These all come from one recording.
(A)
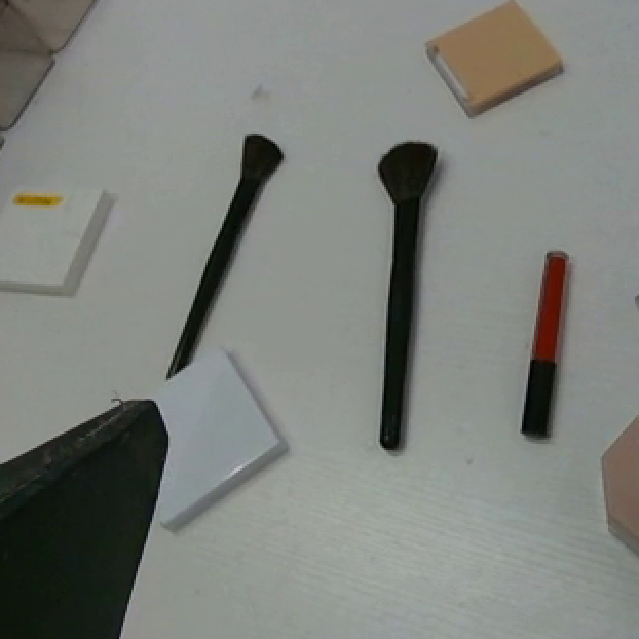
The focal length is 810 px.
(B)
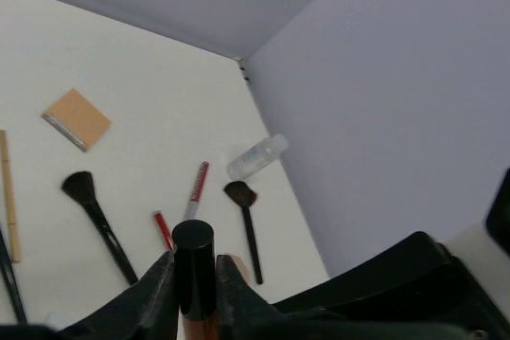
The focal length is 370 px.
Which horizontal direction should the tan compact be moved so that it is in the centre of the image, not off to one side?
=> right
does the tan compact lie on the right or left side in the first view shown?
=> right
